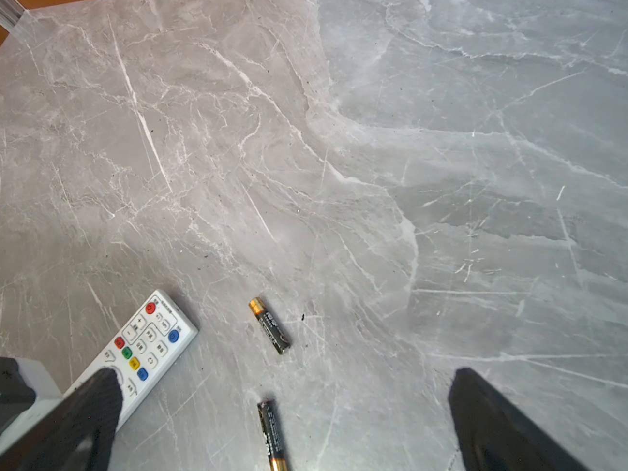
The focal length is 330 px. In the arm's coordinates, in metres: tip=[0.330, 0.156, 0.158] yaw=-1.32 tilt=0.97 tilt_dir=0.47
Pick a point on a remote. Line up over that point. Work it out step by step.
Remote: pixel (157, 334)
Going straight down, the gripper lands at: (352, 379)
Offset right in the image ≈ -0.152 m
Offset up in the image ≈ 0.032 m
Image right, in the arm's axes = (cos(yaw), sin(yaw)) = (cos(-1.32), sin(-1.32)) = (0.248, -0.969)
Image up, in the arm's axes = (-sin(yaw), cos(yaw)) = (0.969, 0.248)
Move = offset right × image right + offset up × image up = -0.152 × (0.248, -0.969) + 0.032 × (0.969, 0.248) = (-0.007, 0.155) m
Goal = tip + move = (0.330, 0.156) + (-0.007, 0.155) = (0.323, 0.311) m
Length of the move = √((-0.007)² + 0.155²) = 0.155 m
Lined up before the move (within 0.02 m)? 0.155 ≥ 0.02, so no
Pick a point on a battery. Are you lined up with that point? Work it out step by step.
Battery: pixel (263, 316)
Going straight down, the gripper lands at: (352, 379)
Offset right in the image ≈ -0.061 m
Offset up in the image ≈ 0.040 m
Image right, in the arm's axes = (cos(yaw), sin(yaw)) = (cos(-1.32), sin(-1.32)) = (0.248, -0.969)
Image up, in the arm's axes = (-sin(yaw), cos(yaw)) = (0.969, 0.248)
Move = offset right × image right + offset up × image up = -0.061 × (0.248, -0.969) + 0.040 × (0.969, 0.248) = (0.024, 0.069) m
Goal = tip + move = (0.330, 0.156) + (0.024, 0.069) = (0.354, 0.225) m
Length of the move = √(0.024² + 0.069²) = 0.073 m
Lined up (within 0.02 m)? 0.073 ≥ 0.02, so no
